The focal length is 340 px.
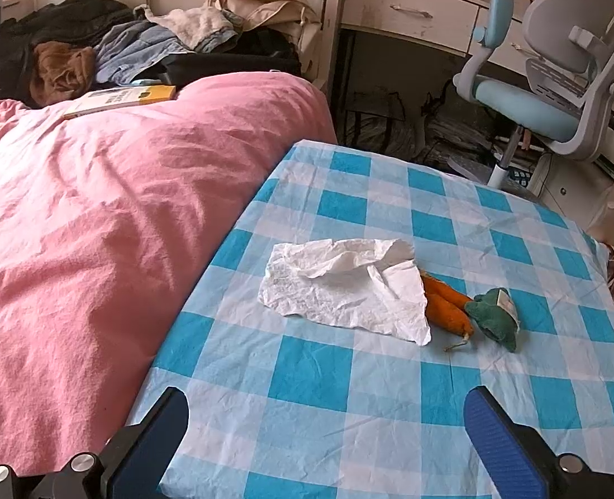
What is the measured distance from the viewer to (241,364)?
236 millimetres

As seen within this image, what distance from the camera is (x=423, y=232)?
0.385 meters

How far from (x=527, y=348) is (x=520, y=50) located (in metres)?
1.036

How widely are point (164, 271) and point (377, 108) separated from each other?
1.361 metres

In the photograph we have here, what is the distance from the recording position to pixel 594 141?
22.13 inches

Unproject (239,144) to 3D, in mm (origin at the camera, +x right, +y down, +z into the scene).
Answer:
(-89, -141, 440)

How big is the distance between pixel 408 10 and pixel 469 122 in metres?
0.708

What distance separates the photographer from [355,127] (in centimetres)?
132.5

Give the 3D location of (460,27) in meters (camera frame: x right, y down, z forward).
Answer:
(0.456, -0.713, 0.835)

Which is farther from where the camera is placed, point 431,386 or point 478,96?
point 478,96

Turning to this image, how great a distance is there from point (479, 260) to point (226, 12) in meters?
0.863

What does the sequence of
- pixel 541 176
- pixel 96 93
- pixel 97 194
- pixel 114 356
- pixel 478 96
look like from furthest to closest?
pixel 541 176, pixel 478 96, pixel 96 93, pixel 97 194, pixel 114 356

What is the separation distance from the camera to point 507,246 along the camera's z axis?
0.387 m

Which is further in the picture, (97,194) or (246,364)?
(97,194)

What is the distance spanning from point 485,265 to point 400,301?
152mm

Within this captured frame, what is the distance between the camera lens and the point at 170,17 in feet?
2.350

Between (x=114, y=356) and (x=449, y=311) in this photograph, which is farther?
(x=449, y=311)

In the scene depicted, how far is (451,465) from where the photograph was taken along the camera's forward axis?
187 mm

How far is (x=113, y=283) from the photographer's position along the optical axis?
235mm

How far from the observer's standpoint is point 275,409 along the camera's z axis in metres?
0.213

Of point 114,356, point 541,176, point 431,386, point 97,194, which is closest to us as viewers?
point 114,356

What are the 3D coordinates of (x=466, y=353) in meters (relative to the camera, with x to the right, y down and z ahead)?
(0.137, 0.086, 0.262)

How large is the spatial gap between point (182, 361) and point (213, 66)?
665 millimetres
